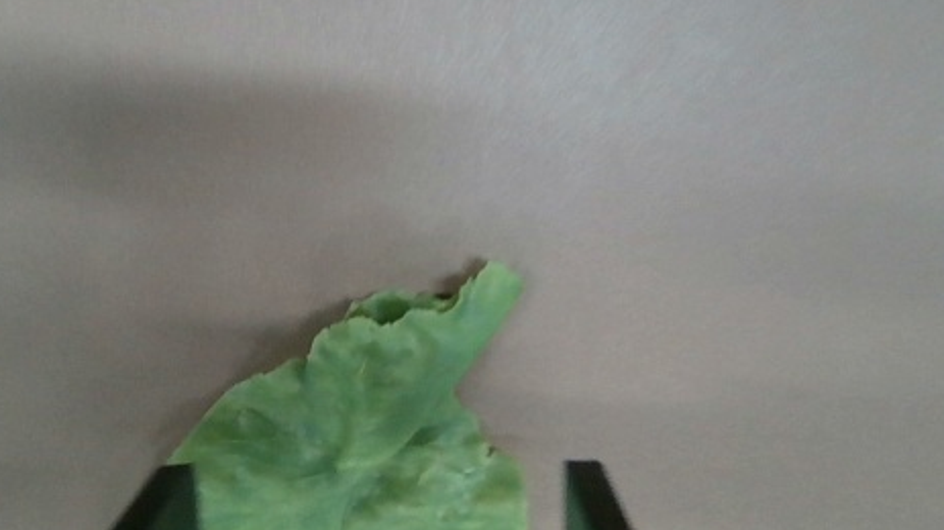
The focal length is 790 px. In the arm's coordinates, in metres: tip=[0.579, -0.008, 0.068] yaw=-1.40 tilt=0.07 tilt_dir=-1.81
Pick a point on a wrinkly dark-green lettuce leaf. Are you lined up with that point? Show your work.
Wrinkly dark-green lettuce leaf: at (357, 504)
Going straight down, the gripper lands at: (379, 378)
Error right in the image ≈ -0.008 m
Error up in the image ≈ -0.045 m
Image right, in the arm's axes = (cos(yaw), sin(yaw)) = (cos(-1.40), sin(-1.40)) = (0.170, -0.985)
Image up, in the arm's axes = (-sin(yaw), cos(yaw)) = (0.985, 0.170)
Move = error right × image right + error up × image up = -0.008 × (0.170, -0.985) + (-0.045) × (0.985, 0.170) = (-0.046, 0.000) m
Goal = tip + move = (0.579, -0.008) + (-0.046, 0.000) = (0.533, -0.008) m
Distance to move = √((-0.046)² + 0.000²) = 0.046 m
Lined up (within 0.02 m)? 0.046 ≥ 0.02, so no
